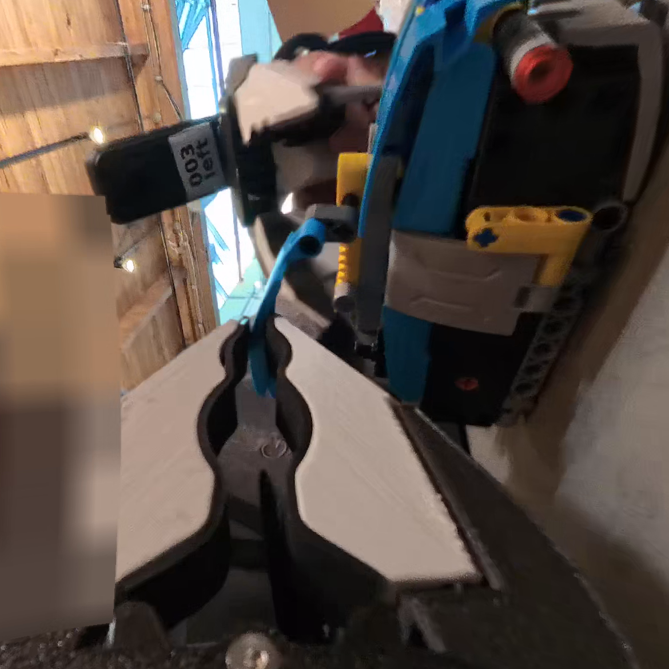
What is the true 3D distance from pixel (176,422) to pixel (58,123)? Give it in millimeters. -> 4786 millimeters
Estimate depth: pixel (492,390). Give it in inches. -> 6 inches
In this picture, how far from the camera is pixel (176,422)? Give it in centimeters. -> 9 centimeters
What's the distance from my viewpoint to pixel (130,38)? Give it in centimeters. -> 472 centimeters
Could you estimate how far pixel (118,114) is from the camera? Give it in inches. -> 185 inches
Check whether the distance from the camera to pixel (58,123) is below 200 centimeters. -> No
